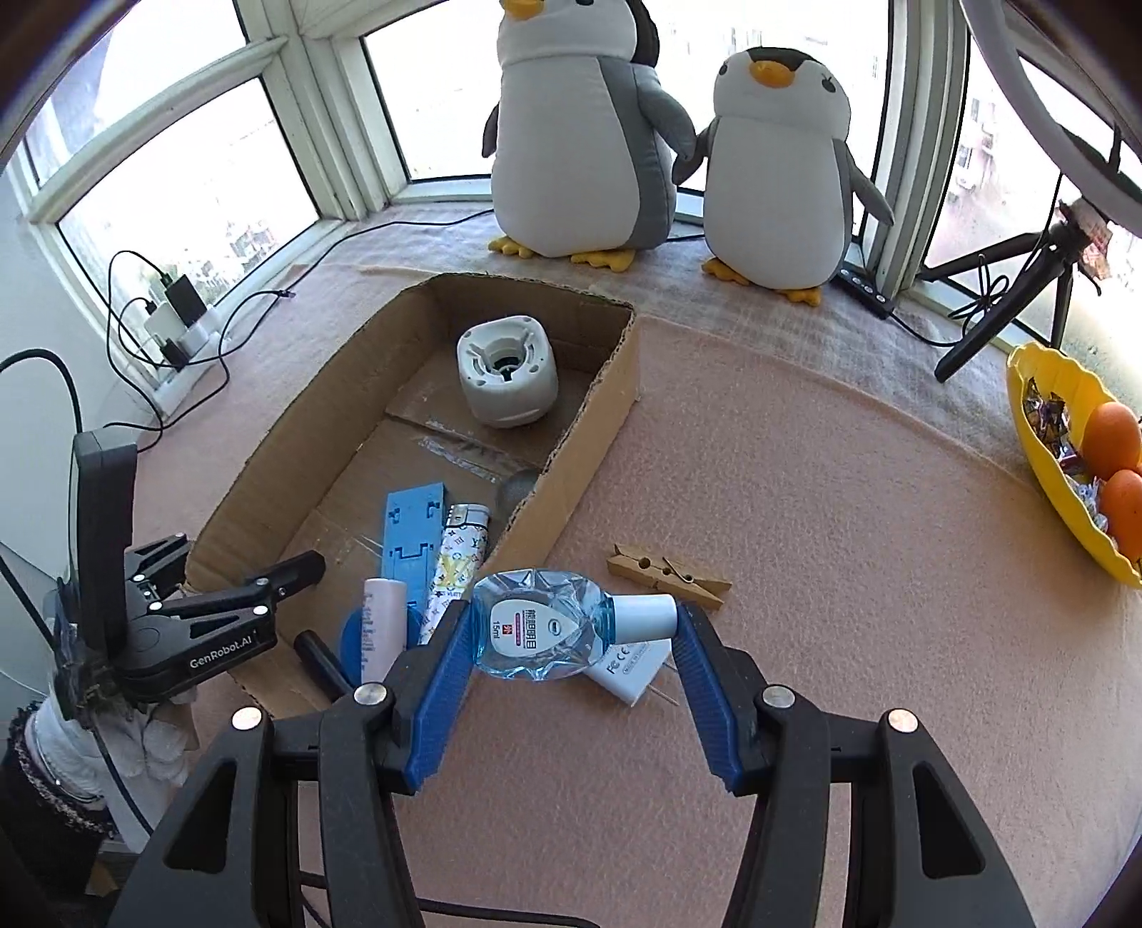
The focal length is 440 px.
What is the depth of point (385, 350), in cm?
27.0
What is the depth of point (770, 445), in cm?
24.0
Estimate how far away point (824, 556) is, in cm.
20.2
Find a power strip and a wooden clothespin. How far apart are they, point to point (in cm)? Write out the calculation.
Power strip: at (850, 278), depth ≈ 30.6 cm
Wooden clothespin: at (668, 575), depth ≈ 19.9 cm
Gap in the image plane ≈ 31.2 cm
Depth gap = 30.6 - 19.9 = 10.7 cm
Straight-line distance = √(gap in the image plane² + depth gap²) = √(31.2² + 10.7²) = 33.0 cm
